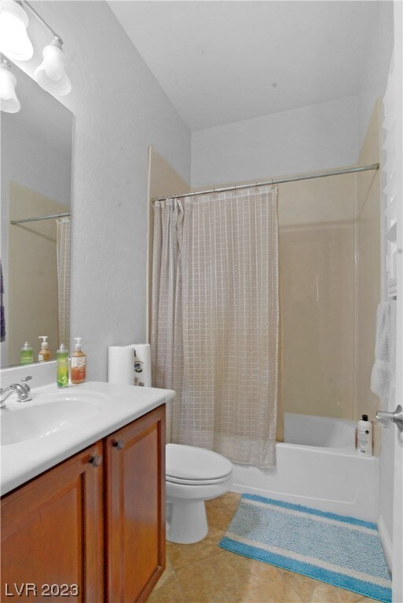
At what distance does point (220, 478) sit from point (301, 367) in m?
1.38

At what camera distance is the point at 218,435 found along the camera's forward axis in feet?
6.59

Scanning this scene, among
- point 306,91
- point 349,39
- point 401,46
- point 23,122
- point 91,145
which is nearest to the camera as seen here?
point 401,46

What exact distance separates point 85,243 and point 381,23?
1998 millimetres

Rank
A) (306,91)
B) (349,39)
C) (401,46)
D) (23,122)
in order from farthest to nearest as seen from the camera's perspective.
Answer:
(306,91) > (349,39) > (23,122) > (401,46)

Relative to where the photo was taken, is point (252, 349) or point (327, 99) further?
point (327, 99)

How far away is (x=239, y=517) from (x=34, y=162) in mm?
2127

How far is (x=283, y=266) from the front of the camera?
104 inches

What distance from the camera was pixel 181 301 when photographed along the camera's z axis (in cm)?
205

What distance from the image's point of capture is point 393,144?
3.49ft

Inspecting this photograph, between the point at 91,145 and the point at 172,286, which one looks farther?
the point at 172,286

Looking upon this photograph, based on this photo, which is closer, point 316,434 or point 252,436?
point 252,436

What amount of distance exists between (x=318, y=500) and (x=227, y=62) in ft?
9.65

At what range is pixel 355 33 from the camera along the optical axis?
1815 millimetres

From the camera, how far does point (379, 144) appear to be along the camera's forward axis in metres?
1.68

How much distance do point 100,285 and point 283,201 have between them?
1.84 metres

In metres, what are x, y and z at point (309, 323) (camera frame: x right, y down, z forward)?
(0.93, 0.19, 2.54)

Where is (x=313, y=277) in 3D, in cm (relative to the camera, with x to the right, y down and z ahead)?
(97, -21, 254)

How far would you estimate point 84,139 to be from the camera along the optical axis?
4.82ft

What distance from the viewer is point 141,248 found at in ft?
6.53

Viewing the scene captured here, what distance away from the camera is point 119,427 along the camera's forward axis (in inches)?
36.4

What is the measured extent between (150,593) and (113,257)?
1.58 meters

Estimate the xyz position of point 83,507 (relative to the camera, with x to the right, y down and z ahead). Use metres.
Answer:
(-0.32, 0.55, 0.79)
